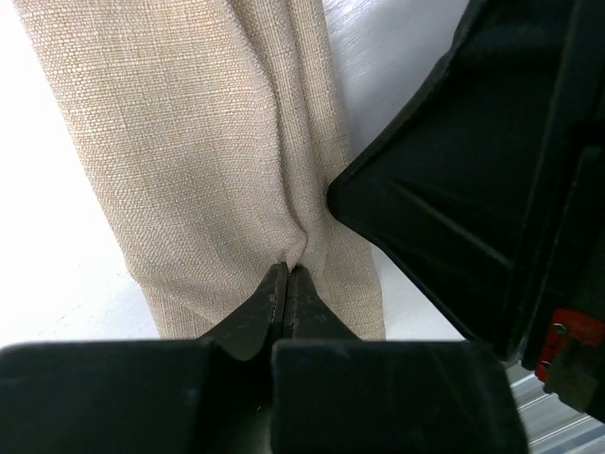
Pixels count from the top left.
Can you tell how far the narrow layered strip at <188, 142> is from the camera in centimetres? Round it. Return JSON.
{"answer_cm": 13}
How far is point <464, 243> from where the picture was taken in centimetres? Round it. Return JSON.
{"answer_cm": 8}
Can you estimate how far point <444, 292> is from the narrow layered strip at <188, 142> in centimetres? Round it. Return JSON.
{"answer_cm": 10}
